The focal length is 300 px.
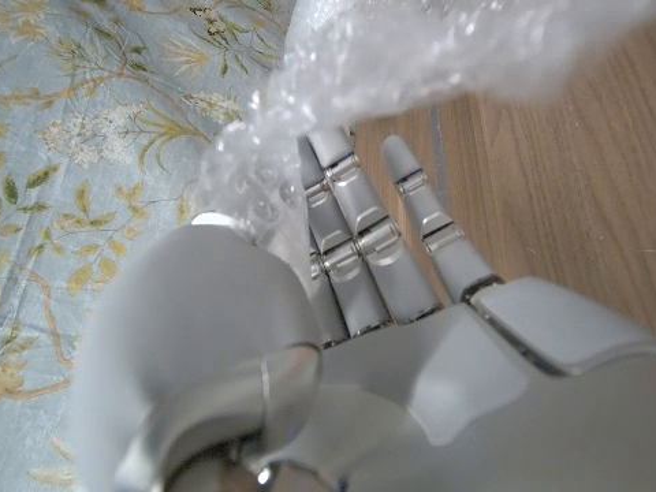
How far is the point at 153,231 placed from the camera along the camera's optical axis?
1.542 feet

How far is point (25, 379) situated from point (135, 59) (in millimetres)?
515

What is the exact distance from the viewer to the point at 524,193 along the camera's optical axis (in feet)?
0.946

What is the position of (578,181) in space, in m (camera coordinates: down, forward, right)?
(-0.049, 0.243, 0.205)

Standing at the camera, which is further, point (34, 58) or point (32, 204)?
point (34, 58)

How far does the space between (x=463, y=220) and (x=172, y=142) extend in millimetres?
484

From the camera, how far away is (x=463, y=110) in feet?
1.265

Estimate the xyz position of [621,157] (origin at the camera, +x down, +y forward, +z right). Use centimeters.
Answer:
(-6.0, 21.9, 21.7)

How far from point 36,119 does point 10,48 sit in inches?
5.32

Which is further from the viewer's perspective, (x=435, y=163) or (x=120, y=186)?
(x=120, y=186)

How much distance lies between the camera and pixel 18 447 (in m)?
0.335

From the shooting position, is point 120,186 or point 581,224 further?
point 120,186

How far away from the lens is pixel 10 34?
52.5 centimetres

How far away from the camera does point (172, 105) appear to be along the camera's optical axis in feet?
1.885

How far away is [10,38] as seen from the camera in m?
0.522

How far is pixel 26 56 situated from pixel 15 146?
0.532 feet

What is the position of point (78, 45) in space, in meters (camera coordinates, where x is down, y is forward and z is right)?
(-0.320, 0.552, -0.434)

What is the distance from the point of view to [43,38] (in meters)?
0.538

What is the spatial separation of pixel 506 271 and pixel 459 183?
0.405ft

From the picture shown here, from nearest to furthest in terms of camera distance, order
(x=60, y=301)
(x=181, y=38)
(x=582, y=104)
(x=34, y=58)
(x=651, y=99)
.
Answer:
(x=651, y=99), (x=582, y=104), (x=60, y=301), (x=34, y=58), (x=181, y=38)

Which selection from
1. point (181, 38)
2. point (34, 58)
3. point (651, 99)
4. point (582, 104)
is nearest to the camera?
point (651, 99)

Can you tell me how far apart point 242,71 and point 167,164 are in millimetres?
294

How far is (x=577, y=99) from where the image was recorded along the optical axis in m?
0.255
